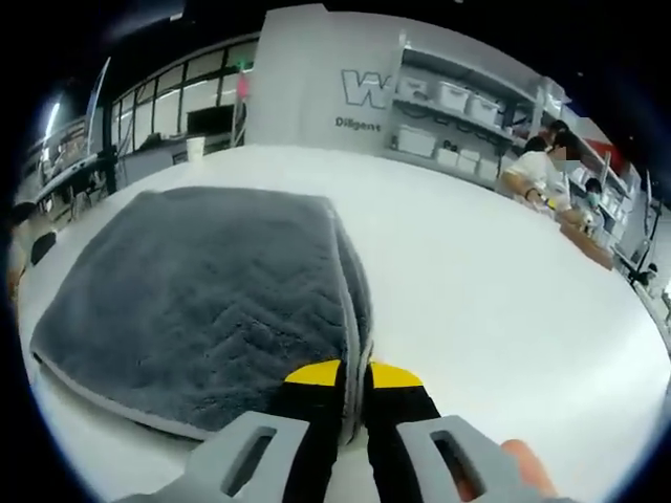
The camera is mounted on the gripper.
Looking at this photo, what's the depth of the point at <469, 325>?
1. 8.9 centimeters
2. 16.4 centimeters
2.
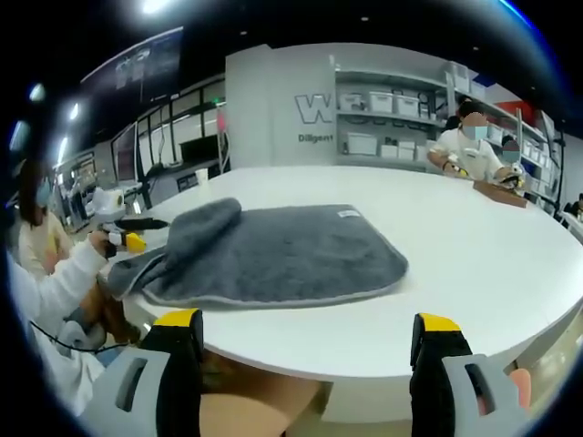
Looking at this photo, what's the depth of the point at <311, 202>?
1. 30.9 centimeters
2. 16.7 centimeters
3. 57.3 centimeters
3.
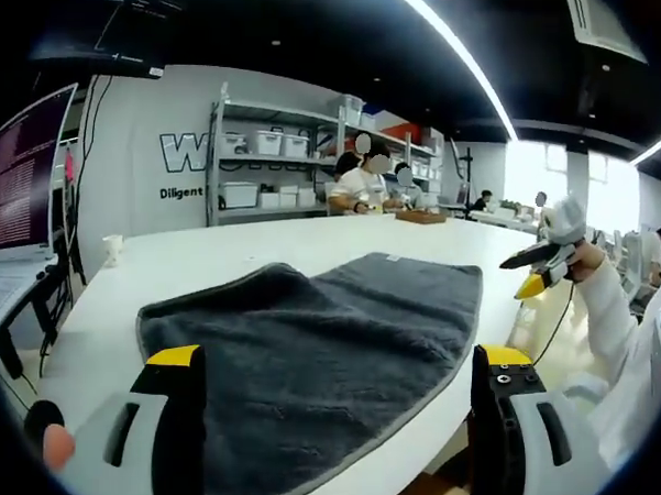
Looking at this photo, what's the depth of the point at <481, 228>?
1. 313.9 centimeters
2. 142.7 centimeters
2.
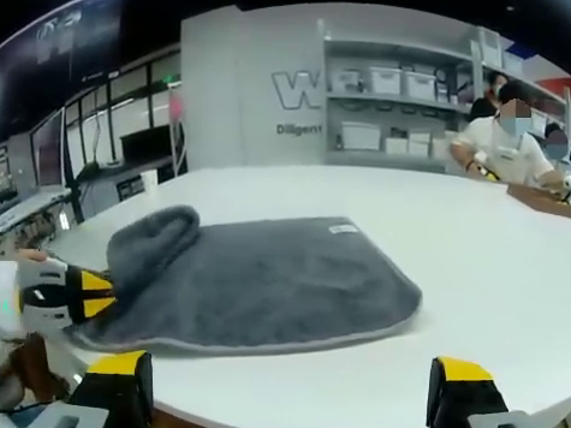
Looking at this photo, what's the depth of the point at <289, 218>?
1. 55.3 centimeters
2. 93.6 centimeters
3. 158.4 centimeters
1.
